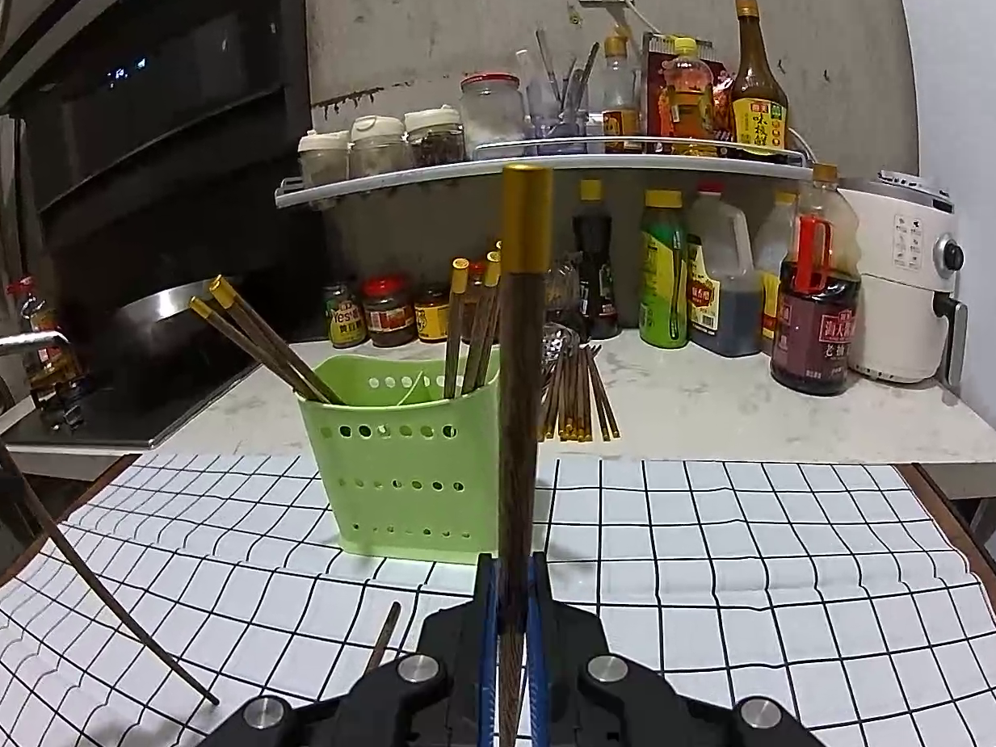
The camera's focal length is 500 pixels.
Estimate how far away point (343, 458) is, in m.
0.326
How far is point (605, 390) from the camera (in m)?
0.591
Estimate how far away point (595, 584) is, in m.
0.324
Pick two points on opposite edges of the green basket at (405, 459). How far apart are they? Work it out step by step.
Physical size: about 15.0 cm
Edges: (398, 557), (399, 361)
Apparent size = sqrt((399 - 398)^2 + (557 - 361)^2) = 196 px
